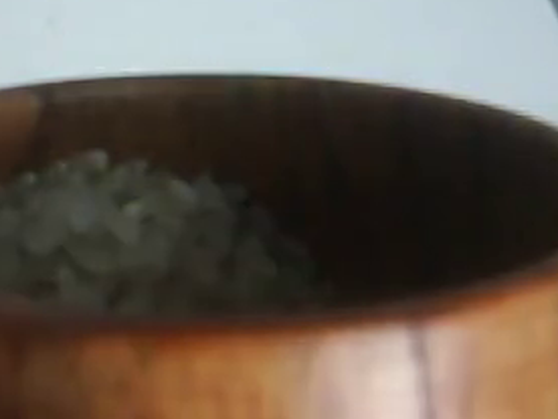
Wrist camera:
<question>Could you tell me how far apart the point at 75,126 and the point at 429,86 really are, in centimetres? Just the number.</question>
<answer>30.8</answer>
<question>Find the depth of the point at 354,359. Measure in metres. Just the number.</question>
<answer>0.061</answer>
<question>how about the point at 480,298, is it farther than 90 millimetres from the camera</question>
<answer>No.</answer>
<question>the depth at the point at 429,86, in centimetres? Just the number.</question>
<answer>41.3</answer>
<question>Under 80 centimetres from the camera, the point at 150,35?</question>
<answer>Yes.</answer>
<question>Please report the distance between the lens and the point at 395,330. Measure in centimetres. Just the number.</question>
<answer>6.3</answer>
